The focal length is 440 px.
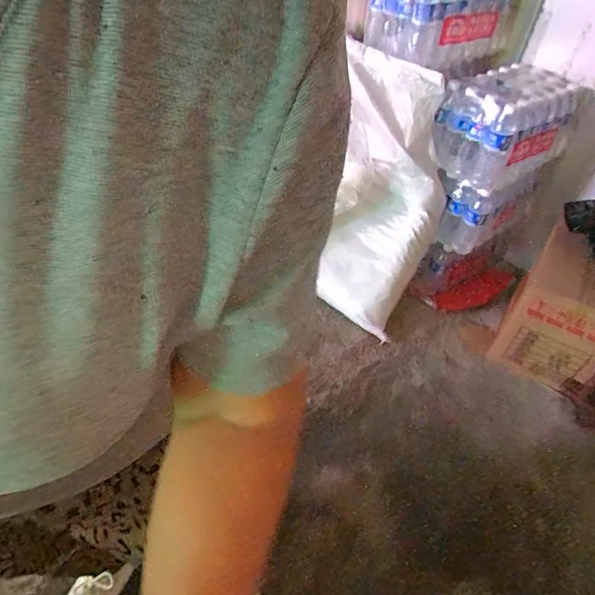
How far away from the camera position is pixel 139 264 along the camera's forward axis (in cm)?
16.9

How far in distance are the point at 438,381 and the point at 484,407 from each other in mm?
177

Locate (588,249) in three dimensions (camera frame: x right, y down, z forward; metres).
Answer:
(0.869, -0.144, 1.305)

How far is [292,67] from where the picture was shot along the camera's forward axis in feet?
0.506

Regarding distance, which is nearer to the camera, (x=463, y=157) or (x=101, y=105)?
(x=101, y=105)

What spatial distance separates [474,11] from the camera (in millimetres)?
1285

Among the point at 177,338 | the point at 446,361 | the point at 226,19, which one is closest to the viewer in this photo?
the point at 226,19

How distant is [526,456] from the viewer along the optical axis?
125.7 cm

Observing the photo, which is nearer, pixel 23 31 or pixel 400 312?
pixel 23 31

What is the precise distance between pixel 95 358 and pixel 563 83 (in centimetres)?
159.9

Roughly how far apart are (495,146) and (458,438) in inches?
33.84

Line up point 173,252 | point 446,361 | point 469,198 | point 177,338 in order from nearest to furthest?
point 173,252, point 177,338, point 469,198, point 446,361

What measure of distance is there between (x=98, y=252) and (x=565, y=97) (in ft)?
5.127

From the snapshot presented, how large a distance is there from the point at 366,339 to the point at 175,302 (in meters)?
1.306

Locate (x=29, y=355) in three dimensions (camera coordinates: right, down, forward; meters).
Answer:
(-0.100, 0.022, 0.163)

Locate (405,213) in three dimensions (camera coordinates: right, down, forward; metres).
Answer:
(0.332, -0.260, 1.350)

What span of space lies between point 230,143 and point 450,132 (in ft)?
4.272

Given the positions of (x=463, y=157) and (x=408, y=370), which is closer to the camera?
(x=463, y=157)

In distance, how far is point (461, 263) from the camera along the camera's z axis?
151.9 centimetres

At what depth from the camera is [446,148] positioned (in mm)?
1317

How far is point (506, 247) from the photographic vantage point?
152.1 cm

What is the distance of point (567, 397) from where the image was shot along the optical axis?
4.249ft

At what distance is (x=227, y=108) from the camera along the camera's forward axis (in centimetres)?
15.7
